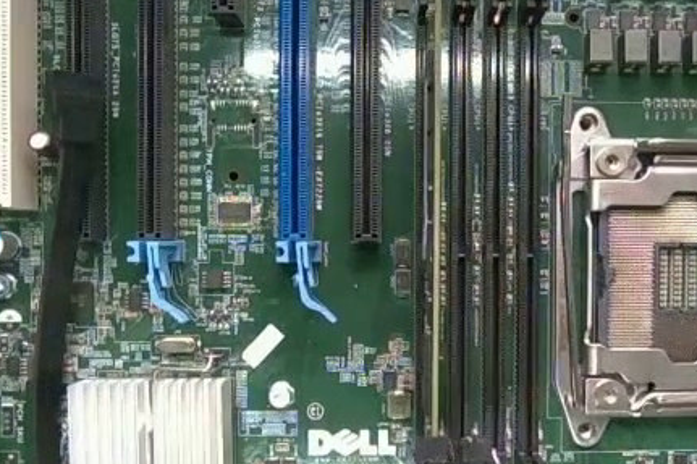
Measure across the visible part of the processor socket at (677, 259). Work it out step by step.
True size ≈ 8.4 cm
Endpoints: (675, 139), (680, 416)
Apparent size = √((680 − 675)² + (416 − 139)²) = 277 px
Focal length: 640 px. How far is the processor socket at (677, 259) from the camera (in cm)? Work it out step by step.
Depth = focal length × true size ÷ apparent size = 640 × 8.4 ÷ 277 = 19.4 cm
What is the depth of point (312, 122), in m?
0.19
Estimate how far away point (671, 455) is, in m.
0.20
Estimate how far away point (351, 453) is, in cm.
19.4
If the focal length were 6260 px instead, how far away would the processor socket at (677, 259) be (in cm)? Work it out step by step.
Depth = focal length × true size ÷ apparent size = 6260 × 8.4 ÷ 277 = 189.8 cm
